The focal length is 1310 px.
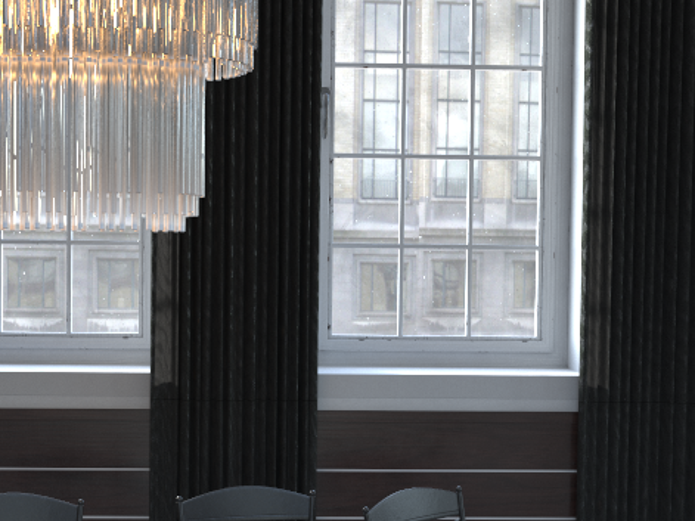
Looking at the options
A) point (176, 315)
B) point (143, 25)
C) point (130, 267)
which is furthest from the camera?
point (130, 267)

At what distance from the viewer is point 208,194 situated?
15.0ft

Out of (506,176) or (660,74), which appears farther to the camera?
(506,176)

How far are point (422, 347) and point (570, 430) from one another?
66 centimetres

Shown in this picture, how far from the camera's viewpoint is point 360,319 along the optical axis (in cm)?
506

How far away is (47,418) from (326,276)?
1.18 metres

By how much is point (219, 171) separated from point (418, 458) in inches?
49.3

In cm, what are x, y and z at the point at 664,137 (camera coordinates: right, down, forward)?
(113, -43, 473)

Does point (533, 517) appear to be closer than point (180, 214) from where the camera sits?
No

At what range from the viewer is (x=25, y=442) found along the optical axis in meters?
4.61

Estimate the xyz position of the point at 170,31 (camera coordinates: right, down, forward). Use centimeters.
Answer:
(-36, -47, 269)

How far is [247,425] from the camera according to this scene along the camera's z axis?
15.1ft

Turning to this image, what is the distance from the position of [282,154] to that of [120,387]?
1012 millimetres

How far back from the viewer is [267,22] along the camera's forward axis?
4594 mm

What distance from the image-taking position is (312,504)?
3.82 metres

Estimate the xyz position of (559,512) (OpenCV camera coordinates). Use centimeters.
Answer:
(77, 92, 476)

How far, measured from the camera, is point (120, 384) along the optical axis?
4.63m

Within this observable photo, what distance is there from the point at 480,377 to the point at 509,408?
0.52 ft

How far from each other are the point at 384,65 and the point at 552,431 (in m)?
1.52

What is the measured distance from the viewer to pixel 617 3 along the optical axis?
4.69 metres

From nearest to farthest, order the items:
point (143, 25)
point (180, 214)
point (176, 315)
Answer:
point (143, 25) → point (180, 214) → point (176, 315)

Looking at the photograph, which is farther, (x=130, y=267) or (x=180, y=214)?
(x=130, y=267)

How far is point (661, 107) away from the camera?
4.74 meters
